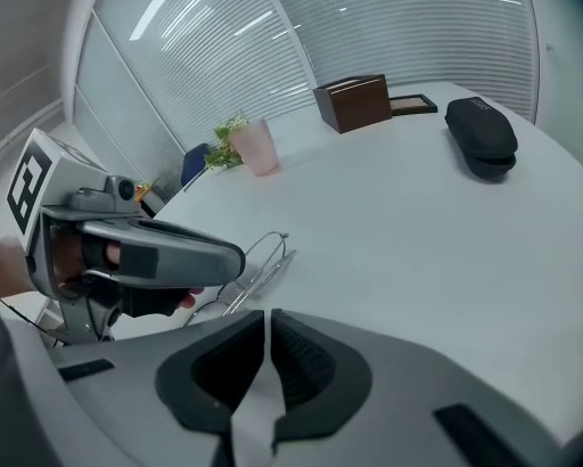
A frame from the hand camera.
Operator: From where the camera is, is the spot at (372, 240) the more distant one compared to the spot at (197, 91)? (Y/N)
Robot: N
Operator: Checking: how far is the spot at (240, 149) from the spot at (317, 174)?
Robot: 0.150 m
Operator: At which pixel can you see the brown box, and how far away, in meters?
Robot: (355, 104), 0.294 m
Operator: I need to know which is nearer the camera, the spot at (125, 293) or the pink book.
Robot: This image doesn't seem to have a pink book in it.
